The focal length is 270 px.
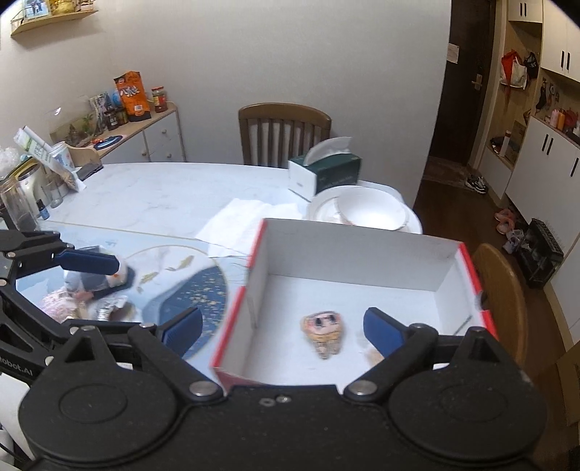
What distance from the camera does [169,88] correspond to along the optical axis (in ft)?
3.680

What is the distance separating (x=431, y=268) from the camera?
349mm

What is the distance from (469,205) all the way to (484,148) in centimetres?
87.8

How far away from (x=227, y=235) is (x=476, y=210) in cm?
230.6

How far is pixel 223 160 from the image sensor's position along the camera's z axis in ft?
4.525

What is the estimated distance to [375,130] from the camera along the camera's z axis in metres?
1.125

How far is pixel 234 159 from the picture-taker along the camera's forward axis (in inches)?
53.78

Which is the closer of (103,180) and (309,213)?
(309,213)

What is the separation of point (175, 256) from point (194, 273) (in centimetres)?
5.9

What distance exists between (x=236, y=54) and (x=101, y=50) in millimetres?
720

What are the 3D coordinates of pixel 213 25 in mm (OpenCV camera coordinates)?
(-322, -1000, 882)

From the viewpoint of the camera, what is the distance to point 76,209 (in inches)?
22.31

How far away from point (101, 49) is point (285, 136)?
110.0cm

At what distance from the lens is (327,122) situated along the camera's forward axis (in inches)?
40.33

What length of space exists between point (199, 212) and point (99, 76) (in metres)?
1.131

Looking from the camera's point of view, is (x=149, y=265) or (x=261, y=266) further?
(x=149, y=265)

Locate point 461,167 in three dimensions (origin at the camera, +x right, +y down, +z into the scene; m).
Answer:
(1.964, -0.877, 2.433)

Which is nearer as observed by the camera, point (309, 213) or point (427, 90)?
point (309, 213)

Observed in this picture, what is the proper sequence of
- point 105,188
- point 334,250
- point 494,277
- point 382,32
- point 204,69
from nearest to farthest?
point 334,250, point 494,277, point 105,188, point 382,32, point 204,69

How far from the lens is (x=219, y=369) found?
195mm

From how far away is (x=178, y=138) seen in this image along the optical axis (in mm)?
1275

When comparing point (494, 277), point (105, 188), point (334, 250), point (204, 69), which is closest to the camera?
point (334, 250)

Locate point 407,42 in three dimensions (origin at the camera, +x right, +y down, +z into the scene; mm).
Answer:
(521, -862, 805)
